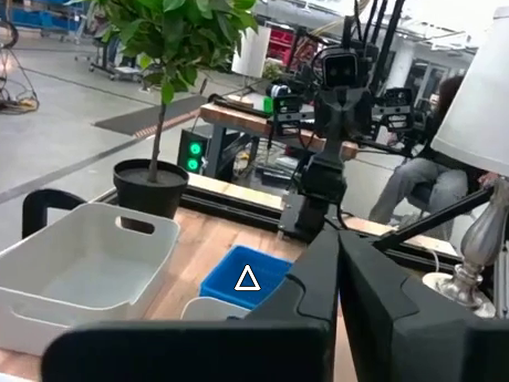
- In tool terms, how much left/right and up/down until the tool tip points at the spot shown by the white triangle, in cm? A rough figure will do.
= left by 10 and down by 24
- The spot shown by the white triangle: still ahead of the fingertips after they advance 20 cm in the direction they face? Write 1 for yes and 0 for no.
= 1
